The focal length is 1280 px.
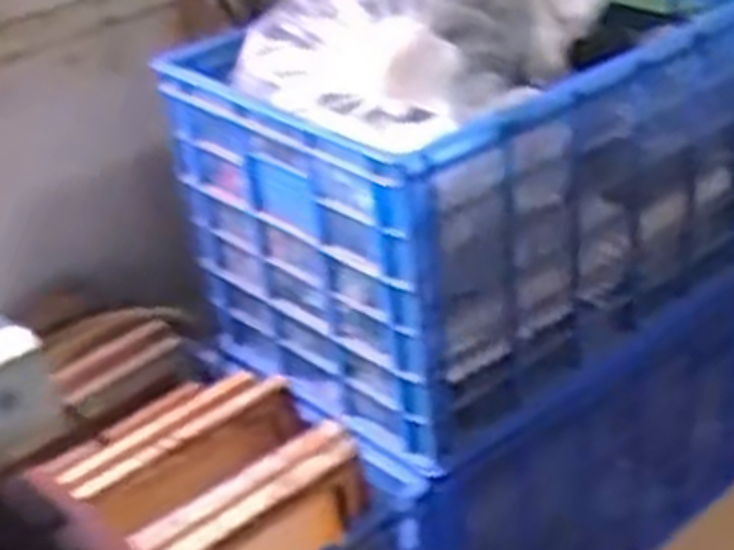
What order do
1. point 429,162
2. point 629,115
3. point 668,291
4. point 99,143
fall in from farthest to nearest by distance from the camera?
point 99,143 > point 668,291 > point 629,115 > point 429,162

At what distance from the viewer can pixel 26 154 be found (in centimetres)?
176.2

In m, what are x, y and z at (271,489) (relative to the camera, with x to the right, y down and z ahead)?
(-0.101, 0.228, 1.356)

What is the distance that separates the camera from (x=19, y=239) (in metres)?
1.819

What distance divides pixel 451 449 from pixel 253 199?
373 millimetres

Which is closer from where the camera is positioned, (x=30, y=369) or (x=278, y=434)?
(x=30, y=369)

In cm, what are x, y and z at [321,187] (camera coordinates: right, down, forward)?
(-4.8, -9.3, 138.6)

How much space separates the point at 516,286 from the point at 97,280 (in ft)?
2.521

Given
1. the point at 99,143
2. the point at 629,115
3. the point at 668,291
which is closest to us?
the point at 629,115

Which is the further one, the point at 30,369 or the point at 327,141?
the point at 327,141

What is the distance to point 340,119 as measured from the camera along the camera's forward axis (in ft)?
4.604

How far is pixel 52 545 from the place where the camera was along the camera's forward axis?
2.719ft

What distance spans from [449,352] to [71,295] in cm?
63.4

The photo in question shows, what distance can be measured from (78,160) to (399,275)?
68.8 cm

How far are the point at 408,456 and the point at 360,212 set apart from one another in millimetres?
295

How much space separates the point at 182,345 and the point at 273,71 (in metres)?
0.408

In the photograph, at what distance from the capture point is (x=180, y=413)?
1.554m

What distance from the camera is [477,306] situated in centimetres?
142.6

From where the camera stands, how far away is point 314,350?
1599 mm

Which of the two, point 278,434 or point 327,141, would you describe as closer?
point 327,141

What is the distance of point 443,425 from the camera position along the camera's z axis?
57.13 inches

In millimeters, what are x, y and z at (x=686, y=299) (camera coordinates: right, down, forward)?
(430, 32, 1688)

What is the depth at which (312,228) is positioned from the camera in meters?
1.456
